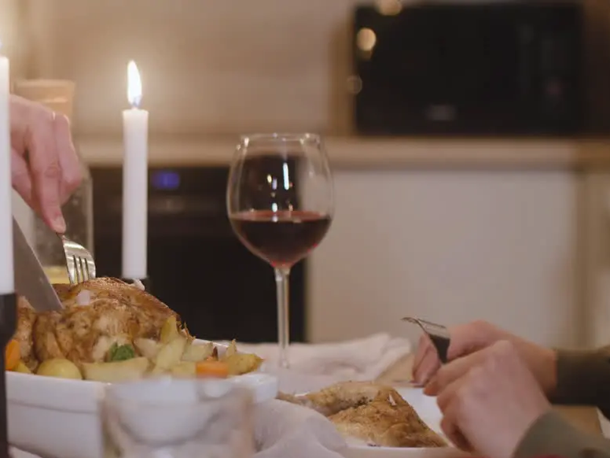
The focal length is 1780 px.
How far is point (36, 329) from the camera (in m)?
1.56
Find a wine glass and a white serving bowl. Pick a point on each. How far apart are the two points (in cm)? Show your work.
Wine glass: at (281, 205), depth ≈ 184.0 cm
White serving bowl: at (35, 404), depth ≈ 147.0 cm
Gap in the image plane ≈ 29.8 cm
Depth gap = 184.0 − 147.0 = 37.0 cm
Total distance = √(gap in the image plane² + depth gap²) = √(29.8² + 37.0²) = 47.5 cm
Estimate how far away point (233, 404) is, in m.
1.17
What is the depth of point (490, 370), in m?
1.52
